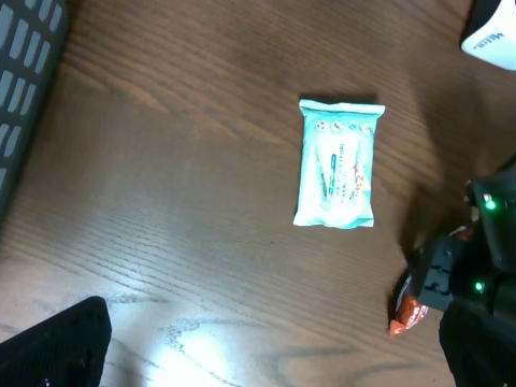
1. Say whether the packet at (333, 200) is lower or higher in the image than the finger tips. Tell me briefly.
The packet at (333, 200) is higher in the image.
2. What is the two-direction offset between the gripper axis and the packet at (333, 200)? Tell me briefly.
You'd move 63 mm right and 92 mm down.
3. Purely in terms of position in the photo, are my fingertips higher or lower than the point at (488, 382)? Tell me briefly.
In the photo, the fingertips appear higher than the point at (488, 382).
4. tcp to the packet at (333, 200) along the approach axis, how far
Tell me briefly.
Looks like 249 mm.
